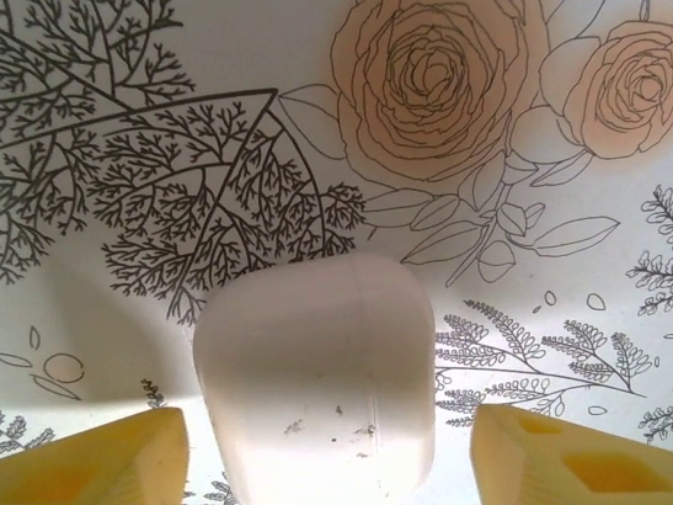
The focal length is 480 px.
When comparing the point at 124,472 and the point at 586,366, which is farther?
the point at 586,366

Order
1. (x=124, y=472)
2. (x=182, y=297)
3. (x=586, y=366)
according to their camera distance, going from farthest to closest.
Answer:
(x=586, y=366)
(x=182, y=297)
(x=124, y=472)

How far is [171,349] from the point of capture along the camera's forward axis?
0.317 ft

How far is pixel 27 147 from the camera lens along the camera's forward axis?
0.08 meters

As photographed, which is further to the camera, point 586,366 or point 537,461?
point 586,366

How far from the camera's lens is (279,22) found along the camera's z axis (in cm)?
7.6

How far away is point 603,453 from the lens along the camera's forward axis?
0.239ft

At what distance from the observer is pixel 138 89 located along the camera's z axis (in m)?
0.08

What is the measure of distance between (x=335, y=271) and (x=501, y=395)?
0.06 m

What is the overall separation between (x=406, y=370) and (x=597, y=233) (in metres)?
0.06

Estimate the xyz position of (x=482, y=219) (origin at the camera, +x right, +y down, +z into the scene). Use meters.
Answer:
(0.030, -0.007, 0.100)

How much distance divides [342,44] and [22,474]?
0.08 meters

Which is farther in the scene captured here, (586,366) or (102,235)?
(586,366)

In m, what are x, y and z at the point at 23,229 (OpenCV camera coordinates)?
(-0.054, -0.004, 0.081)

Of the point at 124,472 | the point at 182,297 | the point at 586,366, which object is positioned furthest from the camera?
the point at 586,366

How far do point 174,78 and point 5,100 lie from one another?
0.085 ft

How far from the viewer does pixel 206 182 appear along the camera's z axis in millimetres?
84

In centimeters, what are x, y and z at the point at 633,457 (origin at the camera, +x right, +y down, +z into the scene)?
(4.4, 3.0, 7.1)

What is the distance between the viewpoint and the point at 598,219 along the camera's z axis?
0.349 feet

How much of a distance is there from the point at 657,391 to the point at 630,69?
9.1 centimetres

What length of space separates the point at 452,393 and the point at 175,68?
9.4 centimetres

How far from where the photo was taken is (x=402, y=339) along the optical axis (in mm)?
84

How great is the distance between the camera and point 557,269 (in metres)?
0.11
